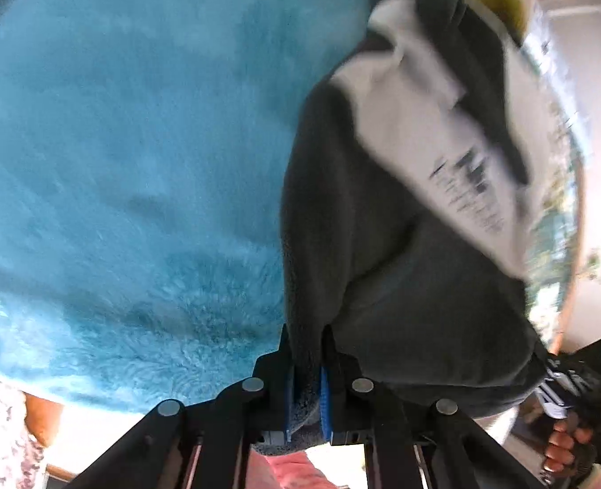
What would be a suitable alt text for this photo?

A black gripper handling a grey and white garment on a plush blue surface.

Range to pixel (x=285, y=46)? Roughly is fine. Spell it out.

seventeen centimetres

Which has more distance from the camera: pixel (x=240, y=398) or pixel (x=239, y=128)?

pixel (x=239, y=128)

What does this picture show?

A black two-fingered gripper is at a dark grey and white garment lying over a fluffy blue surface, with part of another gripper and a person's hand at the right edge.

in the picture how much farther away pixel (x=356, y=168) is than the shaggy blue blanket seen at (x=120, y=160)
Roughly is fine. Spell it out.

five centimetres

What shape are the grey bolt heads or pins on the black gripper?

Round

